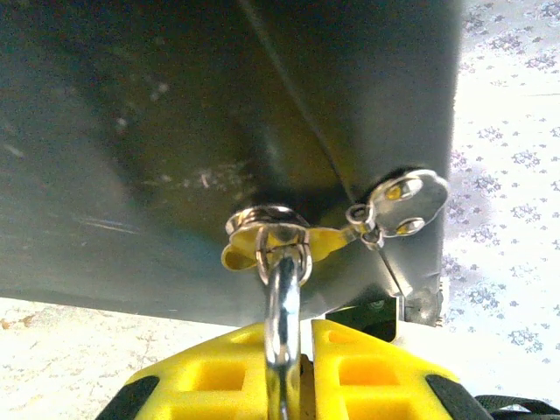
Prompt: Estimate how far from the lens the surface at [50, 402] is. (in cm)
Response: Depth: 14.8 centimeters.

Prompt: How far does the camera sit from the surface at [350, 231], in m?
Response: The surface at [350, 231] sits about 0.081 meters away.

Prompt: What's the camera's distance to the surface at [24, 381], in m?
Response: It's roughly 0.137 meters from the lens.

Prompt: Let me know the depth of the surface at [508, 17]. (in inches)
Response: The surface at [508, 17] sits about 22.4 inches away.

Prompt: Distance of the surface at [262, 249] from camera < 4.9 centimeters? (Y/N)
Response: N.

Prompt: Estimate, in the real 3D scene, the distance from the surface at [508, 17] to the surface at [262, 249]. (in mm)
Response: Straight line: 703 millimeters.

